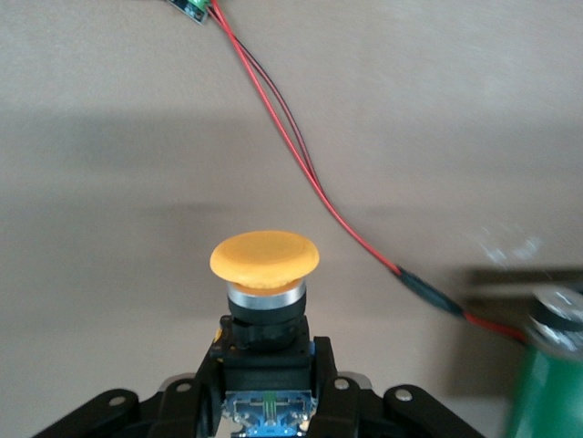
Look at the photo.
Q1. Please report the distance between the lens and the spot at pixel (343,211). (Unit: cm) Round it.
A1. 23 centimeters

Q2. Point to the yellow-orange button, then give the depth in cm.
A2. (265,261), 13 centimeters

